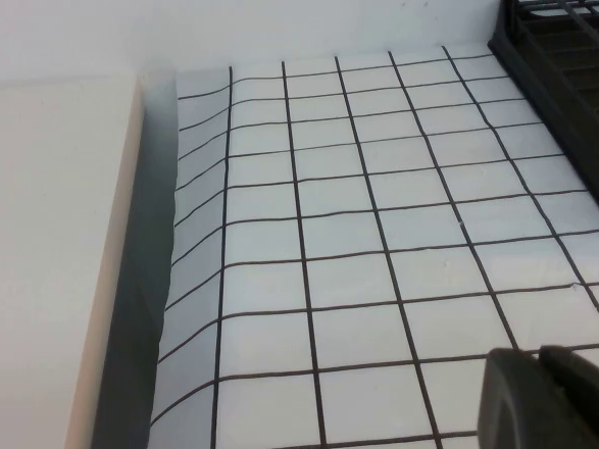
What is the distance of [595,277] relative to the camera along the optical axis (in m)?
0.355

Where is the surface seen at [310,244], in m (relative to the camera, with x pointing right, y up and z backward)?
(0.007, -0.013, -0.394)

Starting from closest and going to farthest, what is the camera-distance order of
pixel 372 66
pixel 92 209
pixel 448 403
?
pixel 448 403 < pixel 92 209 < pixel 372 66

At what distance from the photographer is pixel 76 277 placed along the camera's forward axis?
38.4 centimetres

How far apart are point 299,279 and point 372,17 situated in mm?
311

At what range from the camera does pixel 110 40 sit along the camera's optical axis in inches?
22.51

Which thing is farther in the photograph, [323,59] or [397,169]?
[323,59]

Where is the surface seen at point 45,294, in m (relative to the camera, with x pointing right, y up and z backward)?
(-0.152, -0.042, -0.373)

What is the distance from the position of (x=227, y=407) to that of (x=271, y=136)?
0.826 feet

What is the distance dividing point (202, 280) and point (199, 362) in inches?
2.51

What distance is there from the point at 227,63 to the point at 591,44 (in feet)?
1.080

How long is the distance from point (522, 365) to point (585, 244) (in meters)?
0.305

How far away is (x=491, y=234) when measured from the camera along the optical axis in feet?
1.278

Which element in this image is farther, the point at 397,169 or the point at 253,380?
the point at 397,169

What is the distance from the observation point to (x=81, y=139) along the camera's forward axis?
0.513 meters

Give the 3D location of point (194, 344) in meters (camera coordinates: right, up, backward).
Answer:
(-0.058, -0.066, -0.341)

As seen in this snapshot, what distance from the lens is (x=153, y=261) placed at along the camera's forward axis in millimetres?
668

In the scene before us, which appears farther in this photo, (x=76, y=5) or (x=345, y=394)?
(x=76, y=5)

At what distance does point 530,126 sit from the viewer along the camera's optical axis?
1.582ft

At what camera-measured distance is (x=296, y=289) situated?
14.32 inches

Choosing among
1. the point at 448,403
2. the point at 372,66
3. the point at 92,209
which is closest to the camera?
the point at 448,403

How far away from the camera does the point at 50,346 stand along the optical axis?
1.120 ft

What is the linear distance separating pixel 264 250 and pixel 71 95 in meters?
0.294
